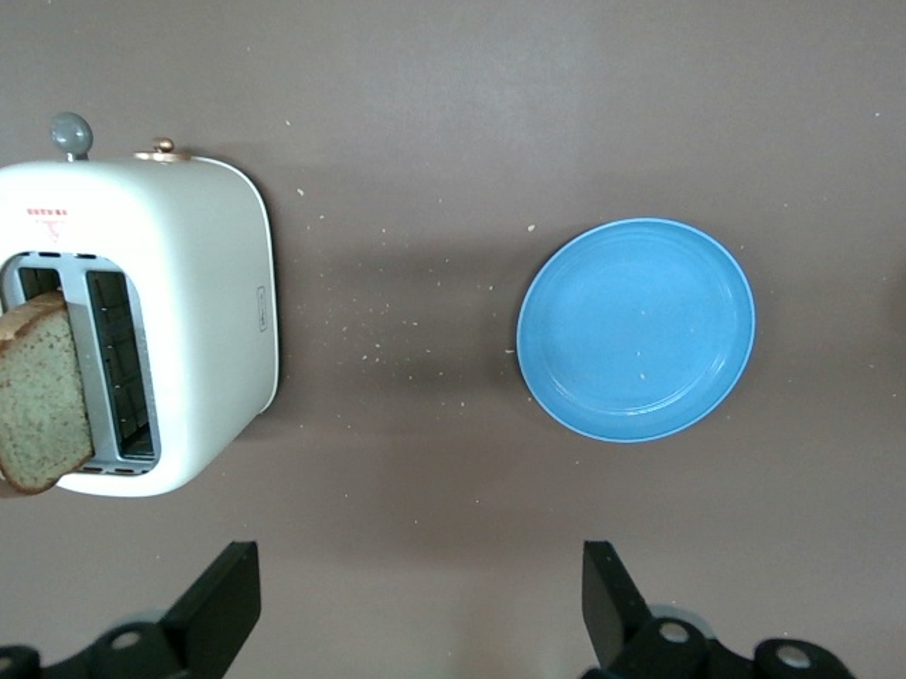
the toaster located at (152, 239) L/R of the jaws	left
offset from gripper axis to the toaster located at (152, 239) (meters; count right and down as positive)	(-0.168, -0.110)
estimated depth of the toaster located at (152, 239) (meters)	0.317
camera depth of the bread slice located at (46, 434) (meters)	0.323
